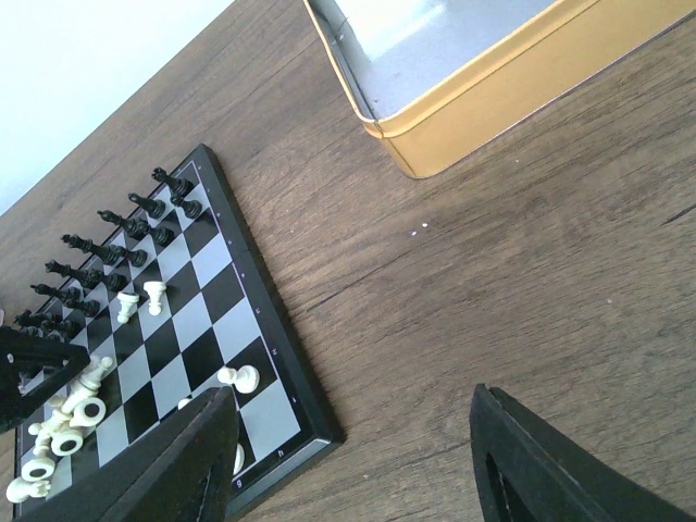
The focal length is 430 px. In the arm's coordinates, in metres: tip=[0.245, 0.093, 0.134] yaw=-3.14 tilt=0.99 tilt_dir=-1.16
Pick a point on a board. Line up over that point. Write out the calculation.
Board: at (223, 318)
Spot straight below the gripper: (494, 436)
Gap right in the picture: about -0.162 m
Gap up in the picture: about 0.075 m
Picture right, in the arm's axes = (cos(yaw), sin(yaw)) = (cos(-3.14), sin(-3.14)) = (-1.000, -0.002)
Picture up, in the arm's axes = (-sin(yaw), cos(yaw)) = (0.002, -1.000)
Move = gap right * picture right + gap up * picture up = -0.162 * (-1.000, -0.002) + 0.075 * (0.002, -1.000) = (0.162, -0.075) m
Target = tip + move = (0.245, 0.093) + (0.162, -0.075) = (0.407, 0.018) m
Distance to move = sqrt(0.162^2 + (-0.075)^2) = 0.179 m
Lined up already (within 0.02 m)? 0.179 >= 0.02, so no
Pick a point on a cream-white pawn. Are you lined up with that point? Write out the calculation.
Cream-white pawn: at (245, 377)
Spot straight below the gripper: (494, 436)
Gap right in the picture: about -0.130 m
Gap up in the picture: about 0.032 m
Picture right, in the arm's axes = (cos(yaw), sin(yaw)) = (cos(-3.14), sin(-3.14)) = (-1.000, -0.002)
Picture up, in the arm's axes = (-sin(yaw), cos(yaw)) = (0.002, -1.000)
Move = gap right * picture right + gap up * picture up = -0.130 * (-1.000, -0.002) + 0.032 * (0.002, -1.000) = (0.130, -0.032) m
Target = tip + move = (0.245, 0.093) + (0.130, -0.032) = (0.375, 0.061) m
Distance to move = sqrt(0.130^2 + (-0.032)^2) = 0.134 m
Lined up (within 0.02 m)? 0.134 >= 0.02, so no
